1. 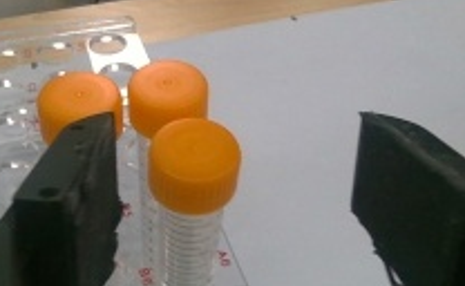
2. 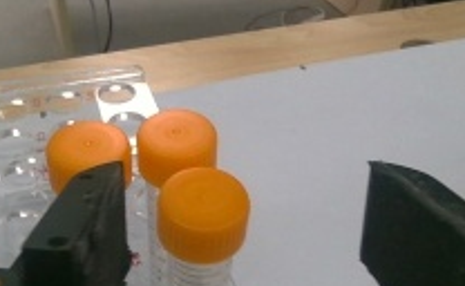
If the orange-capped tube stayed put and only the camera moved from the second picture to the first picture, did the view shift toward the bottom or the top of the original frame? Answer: the bottom
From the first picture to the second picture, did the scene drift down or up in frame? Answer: down
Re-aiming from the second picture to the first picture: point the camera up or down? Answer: down
